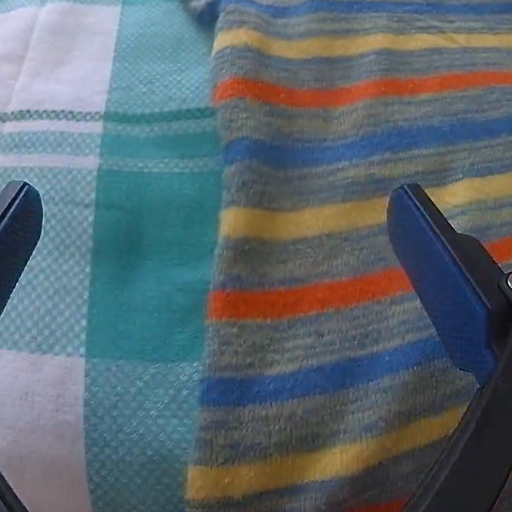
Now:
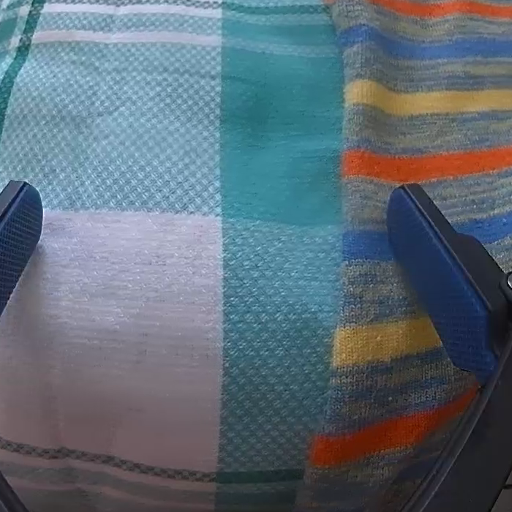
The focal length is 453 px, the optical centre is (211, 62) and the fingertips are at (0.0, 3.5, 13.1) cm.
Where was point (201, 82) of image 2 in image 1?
[74, 211]
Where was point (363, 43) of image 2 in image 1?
[242, 162]
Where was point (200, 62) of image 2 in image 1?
[75, 188]
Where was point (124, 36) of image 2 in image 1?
[7, 159]
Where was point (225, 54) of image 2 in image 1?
[101, 178]
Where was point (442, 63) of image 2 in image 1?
[342, 167]
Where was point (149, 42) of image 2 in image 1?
[28, 166]
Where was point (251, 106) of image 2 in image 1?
[125, 235]
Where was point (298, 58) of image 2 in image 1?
[179, 175]
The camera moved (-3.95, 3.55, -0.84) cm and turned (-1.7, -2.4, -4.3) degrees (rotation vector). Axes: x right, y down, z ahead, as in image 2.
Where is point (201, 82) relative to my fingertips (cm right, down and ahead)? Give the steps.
In image 1: (74, 211)
Lens distortion: too large to triangulate
Depth: about 15.1 cm
Right of the camera = (x - centre x) * depth / focal length = (201 - 211) * 15.1 / 453 = -0.3 cm
Down from the camera = (y - centre y) * depth / focal length = (82 - 62) * 15.1 / 453 = 0.7 cm
Offset = (right, down, depth) - fingertips = (-0.3, 0.7, 15.1) - (0.0, 3.5, 13.1) = (-0.3, -2.8, 2.0) cm
Would closing now pinch that exact spot? no
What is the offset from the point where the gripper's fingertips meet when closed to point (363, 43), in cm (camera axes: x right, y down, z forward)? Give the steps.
In image 1: (242, 162)
Lens distortion: small
Corrected for the turn = (242, 162) rotated by (1.7, 2.4, 4.3) degrees = (254, 151)
Shift in x = 254 - 363 = -109 px
Pixels from centre = 254 - 211 = 43 px
Depth = (focal length * move right - pixels from centre * move ahead) / shift = (453 * (-3.95) - 43 * (-0.84)) / (-109) = (-1789.35 - (-36.12)) / (-109) = -1753.23 / (-109) = 16.1 cm
Right of the camera: about 5.7 cm
Down from the camera: about -0.7 cm
Offset = (right, down, depth) - fingertips = (5.7, -0.7, 16.1) - (0.0, 3.5, 13.1) = (5.7, -4.2, 3.0) cm
Would closing now pinch that exact spot? no
